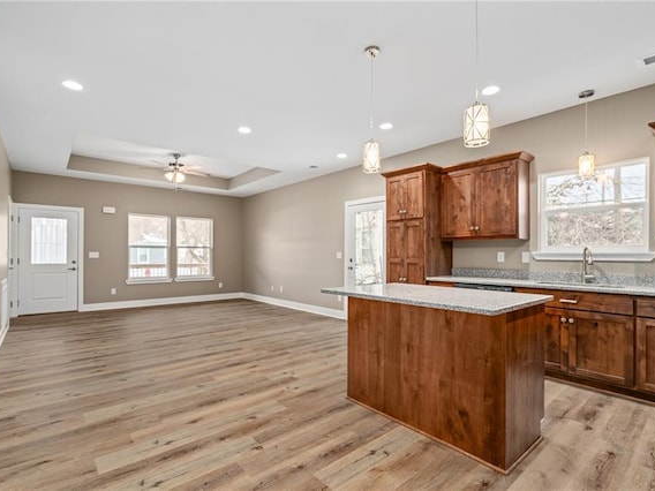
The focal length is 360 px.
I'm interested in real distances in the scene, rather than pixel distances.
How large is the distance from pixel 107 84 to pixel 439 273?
166 inches

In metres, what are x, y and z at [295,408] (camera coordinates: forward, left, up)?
(2.83, 0.25, -1.28)

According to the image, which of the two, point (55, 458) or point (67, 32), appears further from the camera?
point (67, 32)

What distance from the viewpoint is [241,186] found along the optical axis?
8017 millimetres

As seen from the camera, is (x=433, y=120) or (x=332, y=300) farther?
(x=332, y=300)

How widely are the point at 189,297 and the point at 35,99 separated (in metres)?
5.61

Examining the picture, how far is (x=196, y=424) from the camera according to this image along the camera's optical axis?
100 inches

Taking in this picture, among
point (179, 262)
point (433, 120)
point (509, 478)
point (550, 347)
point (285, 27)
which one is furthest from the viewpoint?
point (179, 262)

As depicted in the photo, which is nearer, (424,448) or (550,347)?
(424,448)

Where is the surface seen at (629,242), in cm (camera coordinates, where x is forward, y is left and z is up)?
(350, -287, 3)

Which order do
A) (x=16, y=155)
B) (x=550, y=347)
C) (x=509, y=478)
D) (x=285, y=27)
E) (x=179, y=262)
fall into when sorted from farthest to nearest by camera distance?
(x=179, y=262)
(x=16, y=155)
(x=550, y=347)
(x=285, y=27)
(x=509, y=478)

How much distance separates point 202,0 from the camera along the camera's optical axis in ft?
7.28

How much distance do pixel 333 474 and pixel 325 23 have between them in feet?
9.26

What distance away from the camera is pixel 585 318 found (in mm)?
3246

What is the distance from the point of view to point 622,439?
2401 mm

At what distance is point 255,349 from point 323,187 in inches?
142

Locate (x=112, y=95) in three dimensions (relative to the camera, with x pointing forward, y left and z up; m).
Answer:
(3.53, 2.13, 1.49)

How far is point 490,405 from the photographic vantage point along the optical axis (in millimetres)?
2088

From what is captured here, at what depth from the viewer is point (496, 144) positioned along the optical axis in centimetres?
446

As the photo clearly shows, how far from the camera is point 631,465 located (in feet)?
6.97

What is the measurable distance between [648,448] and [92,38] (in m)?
4.65

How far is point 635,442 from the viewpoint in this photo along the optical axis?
7.79 feet

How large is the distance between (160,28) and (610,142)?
4135 millimetres
